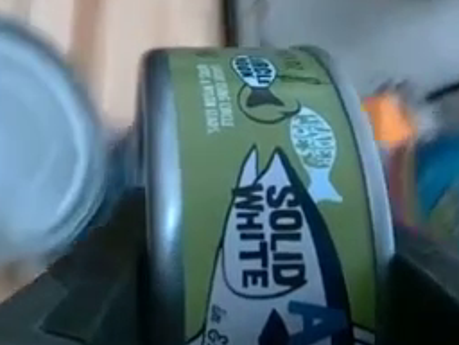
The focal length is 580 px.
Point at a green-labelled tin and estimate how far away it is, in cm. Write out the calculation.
Pixel: (269, 218)
Edges: (148, 247), (390, 241)
Apparent size = √((390 - 148)² + (247 - 241)²) = 242 px
True size ≈ 3.5 cm
Distance from the camera = focal length · true size / apparent size = 580 · 3.5 / 242 = 8.4 cm
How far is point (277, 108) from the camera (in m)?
0.090
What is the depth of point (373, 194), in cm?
8.6
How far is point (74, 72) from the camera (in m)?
0.225
